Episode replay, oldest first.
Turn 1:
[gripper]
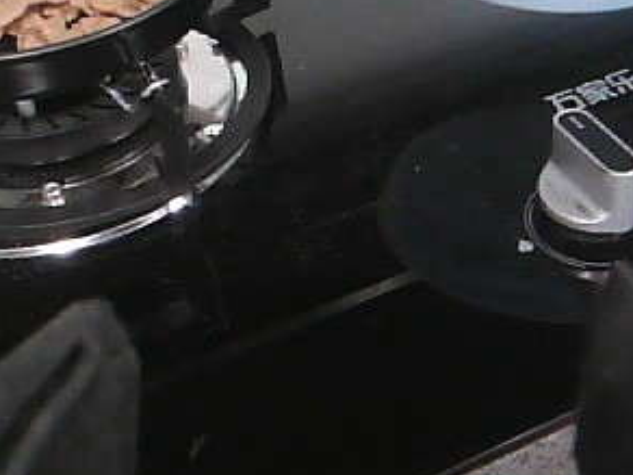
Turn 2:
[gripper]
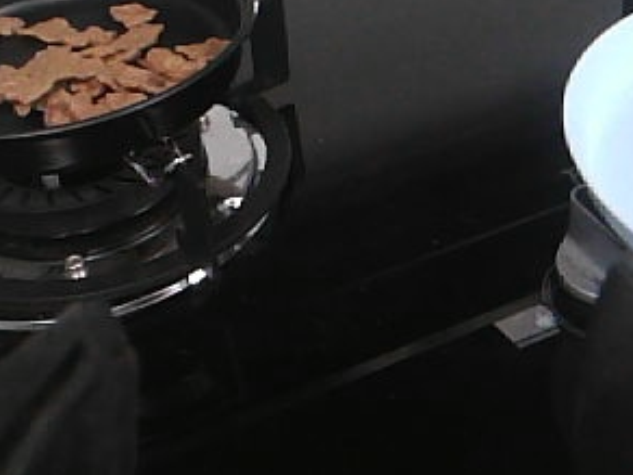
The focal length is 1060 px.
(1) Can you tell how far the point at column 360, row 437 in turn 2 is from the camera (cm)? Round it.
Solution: That's 38 cm.
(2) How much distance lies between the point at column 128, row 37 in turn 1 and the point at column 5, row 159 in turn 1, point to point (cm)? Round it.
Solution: Roughly 8 cm.
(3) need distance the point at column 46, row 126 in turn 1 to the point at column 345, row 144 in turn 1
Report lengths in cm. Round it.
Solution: Roughly 12 cm in a straight line.
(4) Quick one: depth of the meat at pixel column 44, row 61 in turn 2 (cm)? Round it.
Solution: It's about 46 cm away.
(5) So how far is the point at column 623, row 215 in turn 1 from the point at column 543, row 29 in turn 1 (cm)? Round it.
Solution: I get 15 cm.
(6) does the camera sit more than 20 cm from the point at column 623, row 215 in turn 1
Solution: Yes
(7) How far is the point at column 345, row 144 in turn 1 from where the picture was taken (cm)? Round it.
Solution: Around 46 cm.
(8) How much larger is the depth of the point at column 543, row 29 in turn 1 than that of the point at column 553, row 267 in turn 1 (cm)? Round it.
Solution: The gap is 11 cm.
